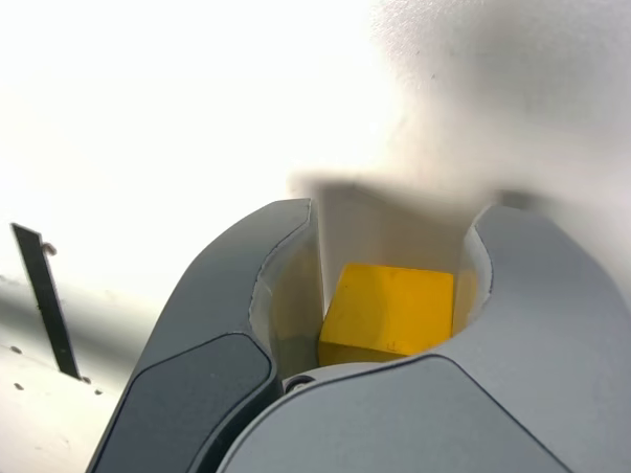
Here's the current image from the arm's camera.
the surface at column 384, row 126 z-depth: 0.14m
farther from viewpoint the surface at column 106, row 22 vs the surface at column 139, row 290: The surface at column 139, row 290
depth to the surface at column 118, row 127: 0.17m
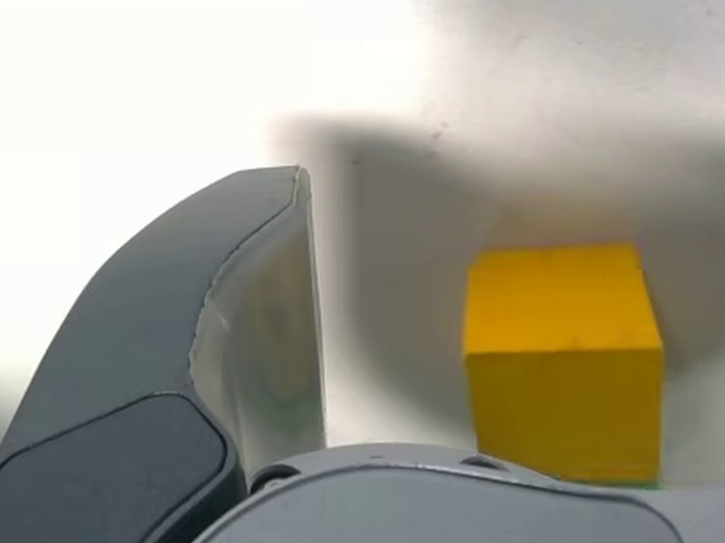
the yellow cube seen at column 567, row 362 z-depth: 0.15m
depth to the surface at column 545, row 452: 0.17m
